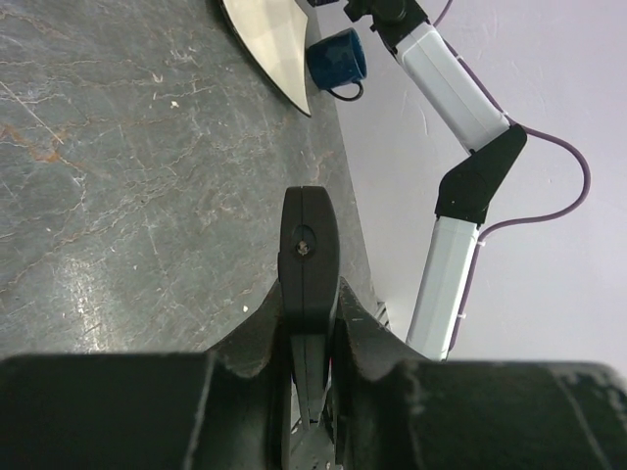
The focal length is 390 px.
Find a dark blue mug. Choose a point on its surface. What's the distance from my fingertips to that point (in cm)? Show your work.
Where the fingertips would meet: pixel (313, 286), depth: about 14.9 cm
Dark blue mug: pixel (336, 59), depth: about 66.1 cm
Forward = object depth - fingertip depth = 66.1 - 14.9 = 51.2 cm
Right of the fingertips: about 3.1 cm
Down from the fingertips: about -32.5 cm
Straight-line distance = sqrt(forward^2 + right^2 + down^2) = sqrt(51.2^2 + 3.1^2 + (-32.5)^2) = 60.7 cm
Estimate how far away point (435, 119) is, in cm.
76.5
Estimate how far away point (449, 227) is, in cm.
49.3
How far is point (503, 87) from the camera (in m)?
0.718
